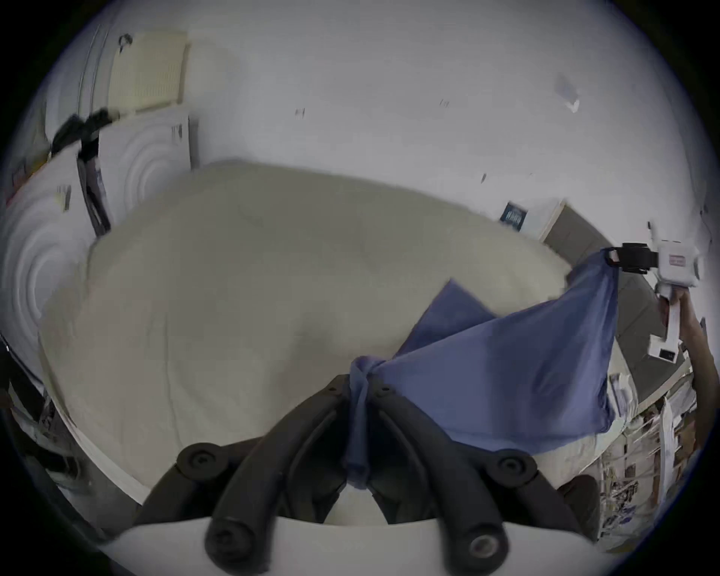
- From where this photo was taken, how far away is pixel column 464, row 185, in inches? Answer in a sentence.
- I'd say 37.1in.
- Which object lies further away from the lens, pixel column 313, row 213 or pixel column 490, row 206? Tell me briefly.
- Pixel column 490, row 206, by depth.
- depth of pixel column 192, row 374
Use inches. Tell me briefly.
- Looks like 8.2in.
- From the camera, how far is pixel column 237, row 332, in inches? Tell me briefly.
- Approximately 10.6in.
- Give the depth of pixel column 396, row 111 relative to the camera. Use inches. Tell me briefly.
- About 28.7in.
- How far is pixel column 228, row 362 from where the picture was taken, in inches? Answer in a sentence.
- Pixel column 228, row 362 sits about 9.3in away.
